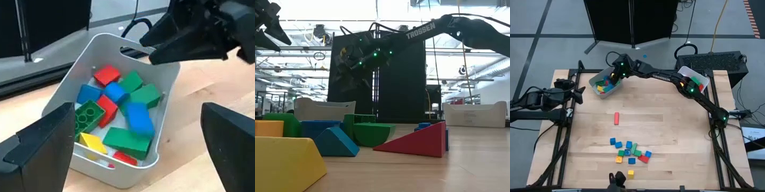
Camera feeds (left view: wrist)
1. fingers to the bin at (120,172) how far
Approx. 7.4 in.
